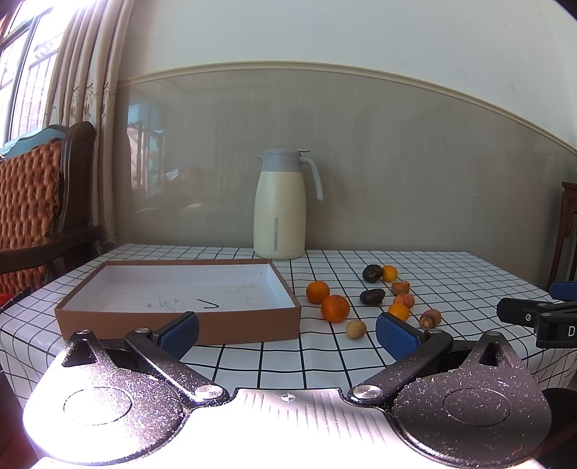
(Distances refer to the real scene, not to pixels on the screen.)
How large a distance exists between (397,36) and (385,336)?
1.004 meters

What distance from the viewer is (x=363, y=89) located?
0.703 metres

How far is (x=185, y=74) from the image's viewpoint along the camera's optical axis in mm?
677

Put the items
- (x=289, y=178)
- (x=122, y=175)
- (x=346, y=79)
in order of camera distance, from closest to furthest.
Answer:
(x=289, y=178) → (x=346, y=79) → (x=122, y=175)

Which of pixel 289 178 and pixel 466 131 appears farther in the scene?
pixel 466 131

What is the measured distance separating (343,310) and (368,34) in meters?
0.881

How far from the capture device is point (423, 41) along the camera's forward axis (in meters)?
0.659

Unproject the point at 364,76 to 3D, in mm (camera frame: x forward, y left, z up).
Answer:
(692, -240, 537)

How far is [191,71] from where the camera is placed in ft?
2.220

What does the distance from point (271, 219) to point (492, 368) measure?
1.998ft

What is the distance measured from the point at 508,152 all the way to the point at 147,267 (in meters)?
1.237

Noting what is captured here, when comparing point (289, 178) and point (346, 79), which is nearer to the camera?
point (289, 178)

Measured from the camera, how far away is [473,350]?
0.072 meters

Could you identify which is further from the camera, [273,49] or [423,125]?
[423,125]

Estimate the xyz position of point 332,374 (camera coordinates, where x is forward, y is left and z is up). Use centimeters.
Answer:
(26.8, -4.8, -13.6)

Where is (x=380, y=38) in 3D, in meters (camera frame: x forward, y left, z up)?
(0.664, -0.313, 0.715)

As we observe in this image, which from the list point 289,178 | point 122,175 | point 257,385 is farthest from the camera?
point 122,175

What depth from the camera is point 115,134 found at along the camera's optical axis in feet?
2.344

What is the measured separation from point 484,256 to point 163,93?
1.277 metres

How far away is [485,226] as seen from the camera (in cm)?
80.8

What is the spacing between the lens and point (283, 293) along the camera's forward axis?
0.404m

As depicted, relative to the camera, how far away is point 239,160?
75.3 cm

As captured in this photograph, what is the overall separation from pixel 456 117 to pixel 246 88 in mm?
708
